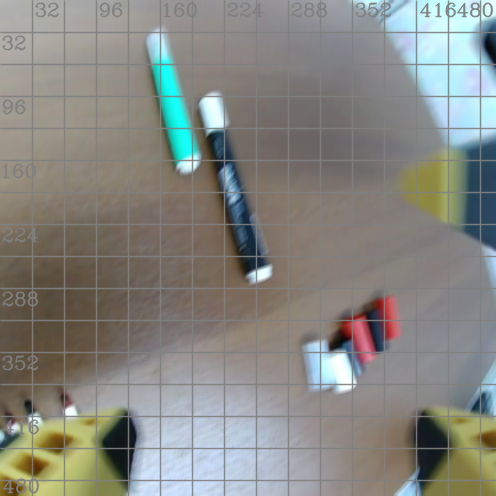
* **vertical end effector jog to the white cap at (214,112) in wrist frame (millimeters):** 72 up
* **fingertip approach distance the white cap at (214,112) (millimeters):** 203
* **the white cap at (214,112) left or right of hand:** left
